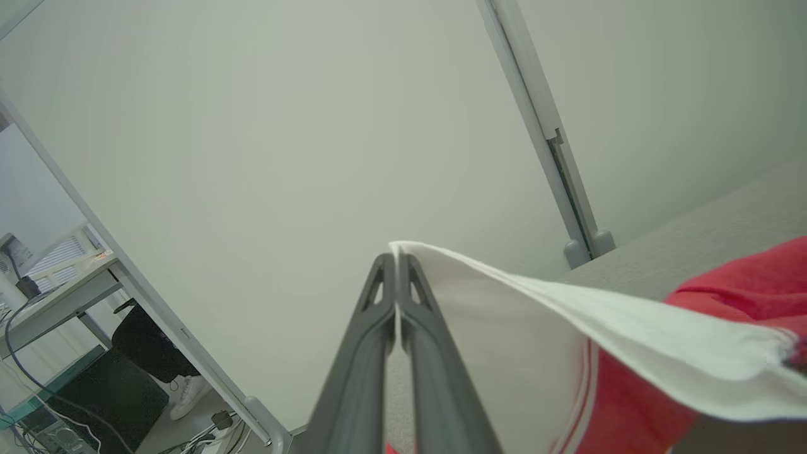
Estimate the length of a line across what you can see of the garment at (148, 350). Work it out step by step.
True size ≈ 37.6 cm
Opposite edges: (122, 321), (174, 379)
Apparent size = √((174 − 122)² + (379 − 321)²) = 78 px
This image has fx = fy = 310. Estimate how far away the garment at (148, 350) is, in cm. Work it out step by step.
Depth = focal length × true size ÷ apparent size = 310 × 37.6 ÷ 78 = 149.4 cm
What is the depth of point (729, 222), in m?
0.35
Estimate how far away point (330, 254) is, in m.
0.72
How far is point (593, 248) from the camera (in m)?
0.72
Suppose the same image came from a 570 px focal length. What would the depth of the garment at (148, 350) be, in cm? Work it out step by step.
Depth = focal length × true size ÷ apparent size = 570 × 37.6 ÷ 78 = 274.8 cm
